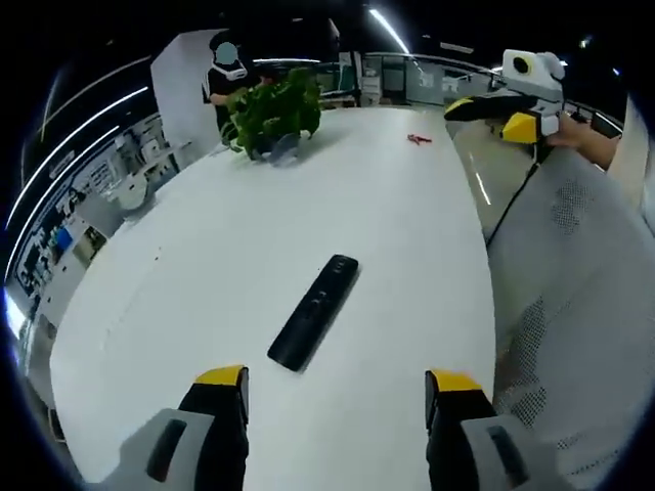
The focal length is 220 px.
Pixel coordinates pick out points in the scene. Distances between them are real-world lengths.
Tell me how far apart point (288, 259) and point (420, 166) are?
0.378 meters

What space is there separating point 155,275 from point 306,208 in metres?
0.320

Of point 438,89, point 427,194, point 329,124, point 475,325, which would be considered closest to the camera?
point 475,325

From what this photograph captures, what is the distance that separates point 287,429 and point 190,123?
211.3 centimetres

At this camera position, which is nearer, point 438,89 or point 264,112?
point 264,112

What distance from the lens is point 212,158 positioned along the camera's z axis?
0.676 m

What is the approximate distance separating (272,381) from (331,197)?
30.8 centimetres

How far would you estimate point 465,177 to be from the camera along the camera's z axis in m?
0.410

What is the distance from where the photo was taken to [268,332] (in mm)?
225

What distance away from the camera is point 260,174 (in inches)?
19.10

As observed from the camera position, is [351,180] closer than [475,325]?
No

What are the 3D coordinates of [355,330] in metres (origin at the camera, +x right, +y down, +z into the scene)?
(0.019, 0.072, 0.219)

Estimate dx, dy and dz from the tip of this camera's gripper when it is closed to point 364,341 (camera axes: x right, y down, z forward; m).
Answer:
(0.030, 0.031, 0.086)

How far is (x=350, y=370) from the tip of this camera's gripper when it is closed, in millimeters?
89

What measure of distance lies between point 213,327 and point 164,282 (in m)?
0.163

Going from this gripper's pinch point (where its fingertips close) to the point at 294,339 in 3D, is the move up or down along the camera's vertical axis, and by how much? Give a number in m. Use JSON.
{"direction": "down", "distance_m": 0.027}

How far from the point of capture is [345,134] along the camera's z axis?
658mm

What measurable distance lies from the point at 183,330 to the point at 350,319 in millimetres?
225

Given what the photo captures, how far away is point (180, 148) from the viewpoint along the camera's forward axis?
138.3 centimetres

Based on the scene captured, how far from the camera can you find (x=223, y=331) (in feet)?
0.746

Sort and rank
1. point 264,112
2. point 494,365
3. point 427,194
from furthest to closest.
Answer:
point 264,112 → point 427,194 → point 494,365

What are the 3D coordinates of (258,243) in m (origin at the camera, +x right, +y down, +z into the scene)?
(-0.123, -0.028, 0.318)

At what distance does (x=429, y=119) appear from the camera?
820 mm

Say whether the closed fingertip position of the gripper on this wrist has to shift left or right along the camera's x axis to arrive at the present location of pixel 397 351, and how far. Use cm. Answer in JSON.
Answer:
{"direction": "right", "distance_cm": 6.3}

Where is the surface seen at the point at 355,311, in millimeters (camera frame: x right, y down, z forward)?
(19, 54, 234)

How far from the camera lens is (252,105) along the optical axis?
1.453 feet
